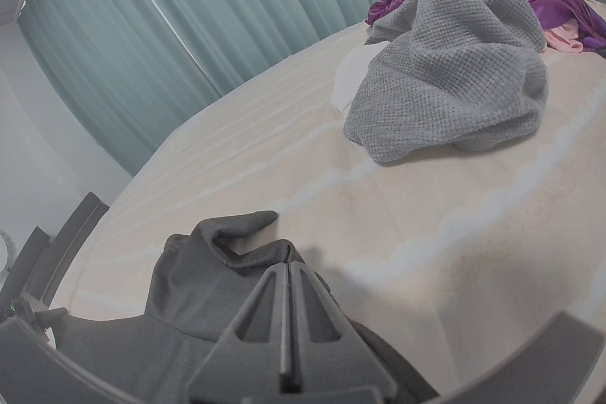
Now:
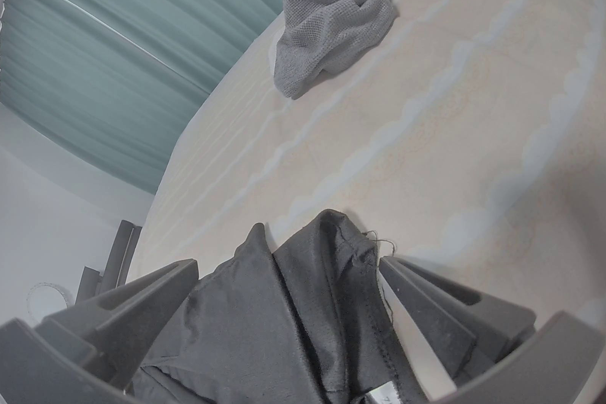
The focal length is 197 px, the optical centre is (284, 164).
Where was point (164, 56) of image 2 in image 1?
[190, 41]
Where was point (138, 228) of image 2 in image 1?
[105, 206]
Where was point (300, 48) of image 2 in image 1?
[433, 88]
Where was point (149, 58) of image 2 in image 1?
[174, 38]
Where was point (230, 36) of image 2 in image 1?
[264, 45]
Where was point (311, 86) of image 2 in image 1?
[420, 156]
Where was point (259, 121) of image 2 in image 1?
[300, 171]
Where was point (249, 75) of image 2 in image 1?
[283, 92]
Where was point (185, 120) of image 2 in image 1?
[188, 114]
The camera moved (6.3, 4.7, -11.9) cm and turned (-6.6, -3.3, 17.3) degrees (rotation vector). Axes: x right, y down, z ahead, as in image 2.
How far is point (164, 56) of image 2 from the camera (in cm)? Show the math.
In image 1: (190, 41)
Lens distortion: too large to triangulate
Estimated depth: about 122.4 cm
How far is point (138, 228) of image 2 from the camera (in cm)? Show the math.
In image 1: (105, 206)
Lens distortion: too large to triangulate
Estimated depth: about 190.0 cm
